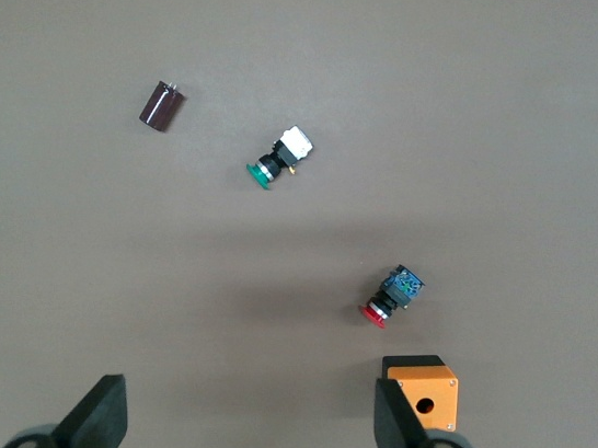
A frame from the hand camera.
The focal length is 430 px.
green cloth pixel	Not in the image.
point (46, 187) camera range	0.518 m.
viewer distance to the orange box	0.510 m.
